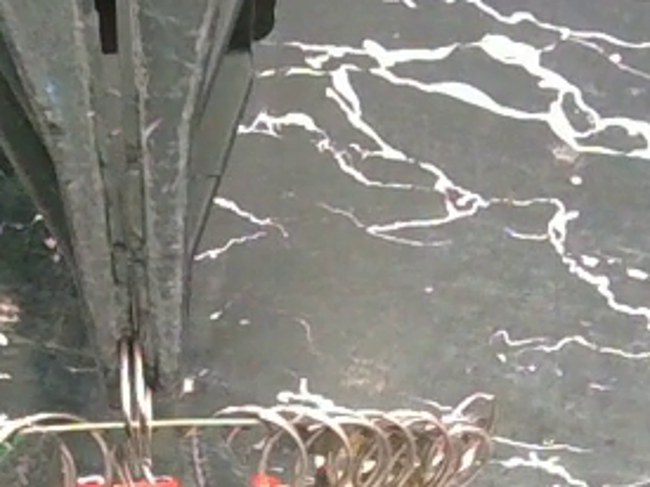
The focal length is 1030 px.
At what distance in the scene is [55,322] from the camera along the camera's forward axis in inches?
11.35

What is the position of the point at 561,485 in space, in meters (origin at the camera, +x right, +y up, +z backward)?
(0.064, -0.067, -0.290)

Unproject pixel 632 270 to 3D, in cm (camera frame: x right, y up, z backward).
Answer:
(9.4, -0.9, -33.7)

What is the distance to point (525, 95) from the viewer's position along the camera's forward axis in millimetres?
372

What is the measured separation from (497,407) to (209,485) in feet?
0.65

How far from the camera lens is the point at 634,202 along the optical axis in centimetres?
35.4

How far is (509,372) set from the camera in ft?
1.01

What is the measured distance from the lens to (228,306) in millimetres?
303

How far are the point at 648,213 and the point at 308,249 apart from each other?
114mm

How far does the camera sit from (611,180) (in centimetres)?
35.6

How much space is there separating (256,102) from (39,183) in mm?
171

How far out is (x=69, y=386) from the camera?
27.8 cm

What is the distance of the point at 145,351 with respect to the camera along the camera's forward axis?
160mm

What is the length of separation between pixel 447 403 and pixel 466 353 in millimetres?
18

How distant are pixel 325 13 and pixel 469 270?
114mm

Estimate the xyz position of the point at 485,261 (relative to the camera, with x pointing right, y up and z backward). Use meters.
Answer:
(0.048, -0.006, -0.329)

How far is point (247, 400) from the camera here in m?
0.29
